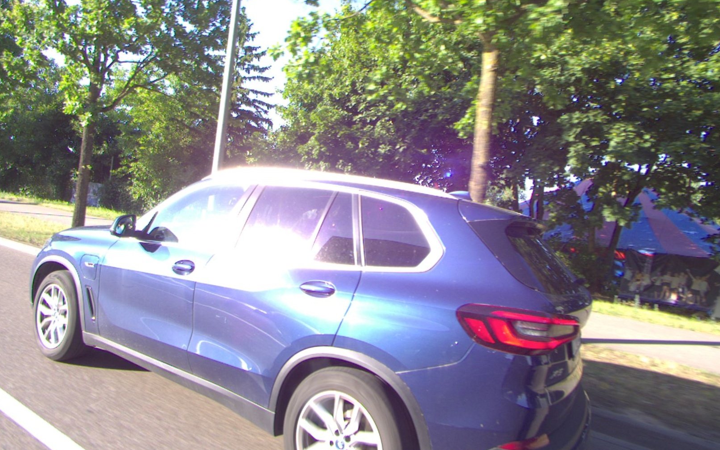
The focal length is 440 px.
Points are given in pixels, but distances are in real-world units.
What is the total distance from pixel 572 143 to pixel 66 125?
31.5 meters

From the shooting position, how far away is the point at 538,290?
200 cm

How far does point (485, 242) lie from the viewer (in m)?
2.21

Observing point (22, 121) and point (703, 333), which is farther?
point (22, 121)

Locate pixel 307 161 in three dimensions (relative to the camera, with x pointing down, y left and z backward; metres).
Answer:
(-2.48, 2.16, -17.92)

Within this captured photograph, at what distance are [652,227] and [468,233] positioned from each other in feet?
80.9

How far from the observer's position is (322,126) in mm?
17358

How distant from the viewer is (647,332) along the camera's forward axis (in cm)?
768

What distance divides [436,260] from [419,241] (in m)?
0.18

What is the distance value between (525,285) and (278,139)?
806 inches

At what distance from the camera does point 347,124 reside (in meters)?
17.7

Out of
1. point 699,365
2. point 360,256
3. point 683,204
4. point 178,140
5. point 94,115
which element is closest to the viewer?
point 360,256

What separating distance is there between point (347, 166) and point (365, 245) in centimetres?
1376

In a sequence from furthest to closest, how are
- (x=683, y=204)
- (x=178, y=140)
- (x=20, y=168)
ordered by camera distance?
(x=20, y=168) → (x=178, y=140) → (x=683, y=204)

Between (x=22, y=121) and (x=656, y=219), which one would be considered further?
(x=22, y=121)

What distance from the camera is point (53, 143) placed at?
2943 centimetres

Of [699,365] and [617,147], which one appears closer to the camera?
[699,365]

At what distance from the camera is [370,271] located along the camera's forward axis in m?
2.47

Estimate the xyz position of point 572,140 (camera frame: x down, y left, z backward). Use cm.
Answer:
(-206, -539, -1128)

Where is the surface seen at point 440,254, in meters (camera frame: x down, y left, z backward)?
(0.15, -0.42, -2.30)

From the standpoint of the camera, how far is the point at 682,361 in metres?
6.12

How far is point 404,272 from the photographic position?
2.31 m

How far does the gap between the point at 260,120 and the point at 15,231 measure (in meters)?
17.0
